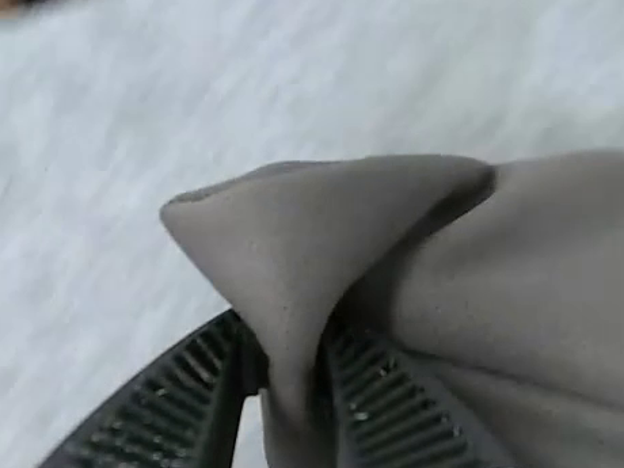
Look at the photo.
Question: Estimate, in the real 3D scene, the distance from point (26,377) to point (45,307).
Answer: about 27 mm

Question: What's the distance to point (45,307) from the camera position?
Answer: about 244 mm

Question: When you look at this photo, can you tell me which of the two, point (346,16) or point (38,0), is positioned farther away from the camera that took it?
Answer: point (38,0)

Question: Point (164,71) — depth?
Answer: about 288 mm

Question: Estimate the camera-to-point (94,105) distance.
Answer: about 278 mm

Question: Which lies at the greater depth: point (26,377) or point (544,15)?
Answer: point (544,15)

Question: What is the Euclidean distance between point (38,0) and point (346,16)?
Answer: about 1090 mm

